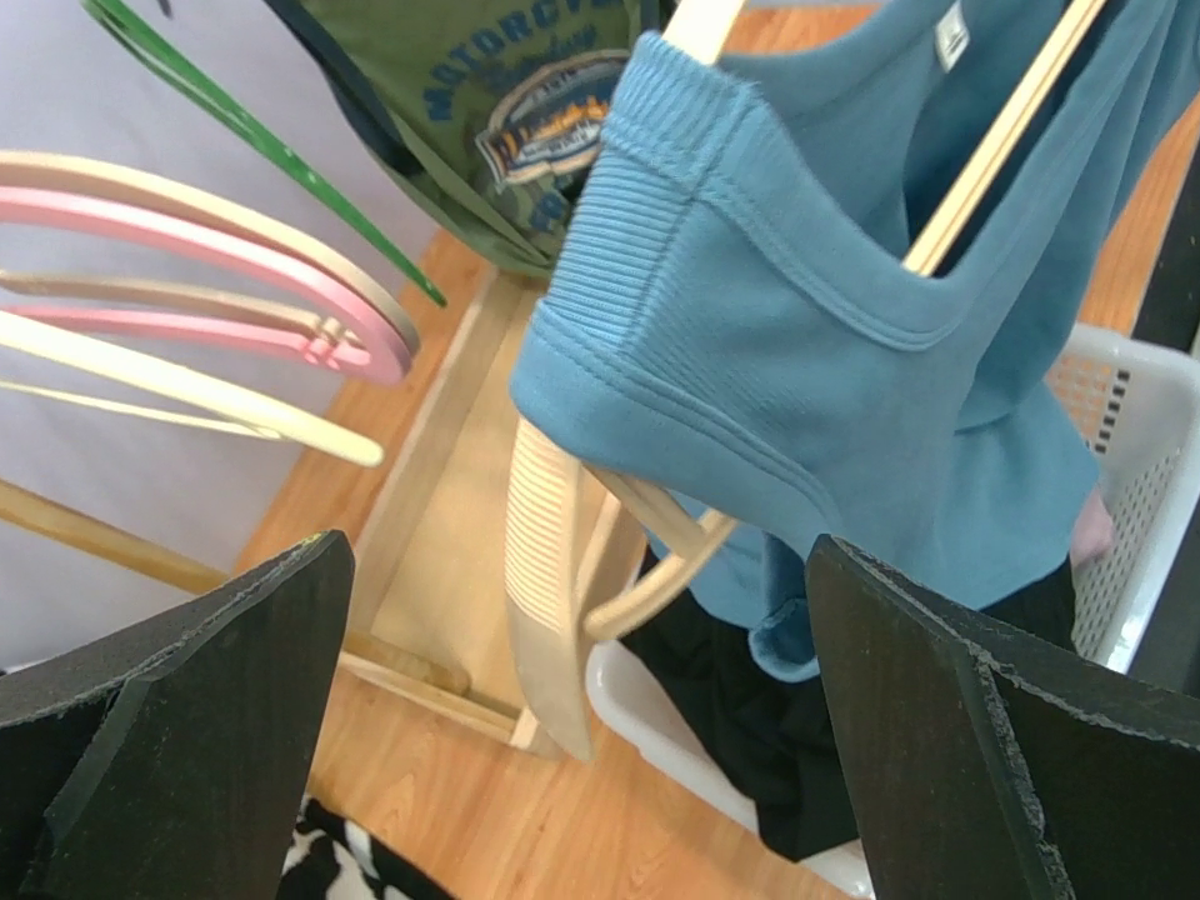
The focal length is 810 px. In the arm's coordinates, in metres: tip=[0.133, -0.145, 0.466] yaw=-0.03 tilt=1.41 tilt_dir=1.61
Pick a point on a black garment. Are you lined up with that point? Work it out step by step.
Black garment: pixel (756, 716)
Where the gripper would land, going straight down: (888, 816)
Error right in the picture ≈ -0.047 m
Error up in the picture ≈ 0.040 m
Picture right, in the arm's axes = (cos(yaw), sin(yaw)) = (cos(-0.03), sin(-0.03)) = (1.000, -0.030)
Picture up, in the arm's axes = (-sin(yaw), cos(yaw)) = (0.030, 1.000)
Move = error right * picture right + error up * picture up = -0.047 * (1.000, -0.030) + 0.040 * (0.030, 1.000) = (-0.046, 0.041) m
Goal = tip + move = (0.133, -0.145) + (-0.046, 0.041) = (0.087, -0.104) m
Distance to move = sqrt((-0.046)^2 + 0.041^2) = 0.062 m
Lined up (within 0.02 m)? 0.062 >= 0.02, so no
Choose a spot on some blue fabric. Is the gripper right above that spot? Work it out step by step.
Blue fabric: pixel (801, 383)
Where the gripper would land, going straight down: (888, 816)
Error right in the picture ≈ 0.040 m (measured in the arm's xy plane; from this camera angle, the point appears left of the landing spot)
Error up in the picture ≈ 0.048 m
Picture right, in the arm's axes = (cos(yaw), sin(yaw)) = (cos(-0.03), sin(-0.03)) = (1.000, -0.030)
Picture up, in the arm's axes = (-sin(yaw), cos(yaw)) = (0.030, 1.000)
Move = error right * picture right + error up * picture up = 0.040 * (1.000, -0.030) + 0.048 * (0.030, 1.000) = (0.041, 0.047) m
Goal = tip + move = (0.133, -0.145) + (0.041, 0.047) = (0.174, -0.098) m
Distance to move = sqrt(0.041^2 + 0.047^2) = 0.062 m
Lined up (within 0.02 m)? 0.062 >= 0.02, so no
